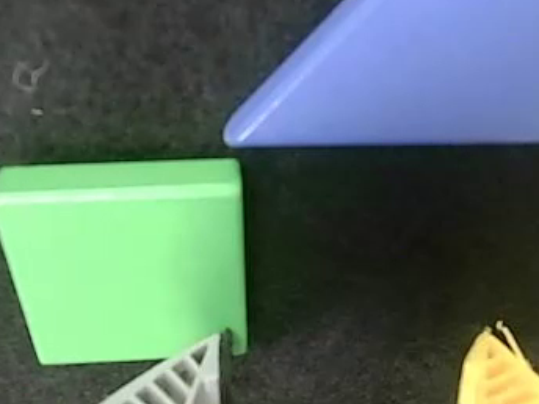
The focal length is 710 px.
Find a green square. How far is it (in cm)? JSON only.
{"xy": [118, 260], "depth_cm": 10.8}
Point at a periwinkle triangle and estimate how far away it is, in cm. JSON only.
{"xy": [455, 39], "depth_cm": 8.8}
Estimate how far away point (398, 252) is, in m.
0.12
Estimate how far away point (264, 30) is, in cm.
9.5
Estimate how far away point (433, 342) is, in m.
0.13
